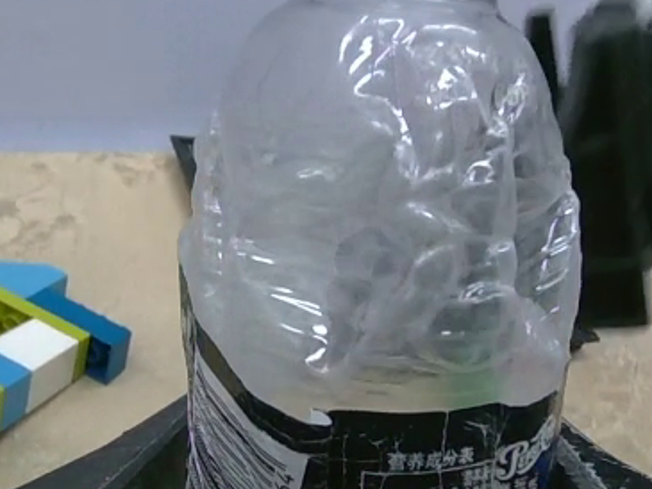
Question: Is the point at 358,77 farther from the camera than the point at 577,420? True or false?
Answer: False.

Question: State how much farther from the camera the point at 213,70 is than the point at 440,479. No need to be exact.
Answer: 0.64 metres.

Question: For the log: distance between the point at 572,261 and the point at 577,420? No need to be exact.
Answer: 0.49 metres.

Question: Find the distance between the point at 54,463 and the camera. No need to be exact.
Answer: 0.39 metres.

